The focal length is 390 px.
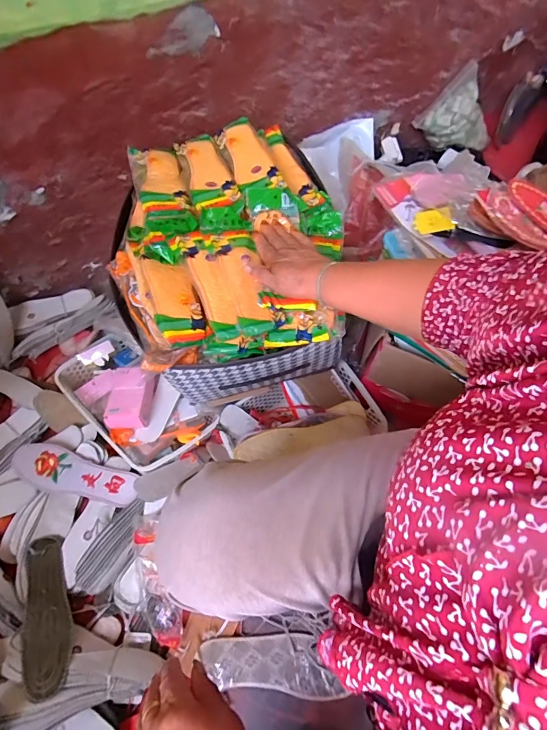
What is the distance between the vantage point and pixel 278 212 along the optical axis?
1.979 feet

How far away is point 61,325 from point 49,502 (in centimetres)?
38.0

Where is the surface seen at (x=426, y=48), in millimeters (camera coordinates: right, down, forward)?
(401, -827, 1007)

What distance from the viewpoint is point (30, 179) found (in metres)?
0.732

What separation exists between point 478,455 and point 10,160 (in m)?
0.865

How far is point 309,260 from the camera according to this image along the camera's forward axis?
1.741 ft

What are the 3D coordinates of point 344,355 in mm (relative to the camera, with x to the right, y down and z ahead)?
(154, -21, 829)

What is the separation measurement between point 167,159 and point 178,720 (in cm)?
72.5

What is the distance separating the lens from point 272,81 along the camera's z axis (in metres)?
0.852

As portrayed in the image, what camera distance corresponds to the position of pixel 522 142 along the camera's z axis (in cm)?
137.7

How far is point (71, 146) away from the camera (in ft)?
2.392

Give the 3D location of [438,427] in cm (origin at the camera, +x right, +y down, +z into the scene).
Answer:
(11.1, 4.2, 25.8)

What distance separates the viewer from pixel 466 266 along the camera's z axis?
37.6cm

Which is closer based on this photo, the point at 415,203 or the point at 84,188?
the point at 415,203

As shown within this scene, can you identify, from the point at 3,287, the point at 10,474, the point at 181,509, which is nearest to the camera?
the point at 181,509

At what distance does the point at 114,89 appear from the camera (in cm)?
68.1

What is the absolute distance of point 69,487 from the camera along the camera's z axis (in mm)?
705

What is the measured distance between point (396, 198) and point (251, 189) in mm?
258

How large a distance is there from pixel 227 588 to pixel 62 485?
1.805 ft

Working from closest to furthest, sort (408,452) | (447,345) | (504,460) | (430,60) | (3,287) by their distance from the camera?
(504,460) < (408,452) < (447,345) < (3,287) < (430,60)

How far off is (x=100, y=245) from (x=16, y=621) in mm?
761

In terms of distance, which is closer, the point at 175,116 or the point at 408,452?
the point at 408,452

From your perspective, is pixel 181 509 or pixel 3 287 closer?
pixel 181 509
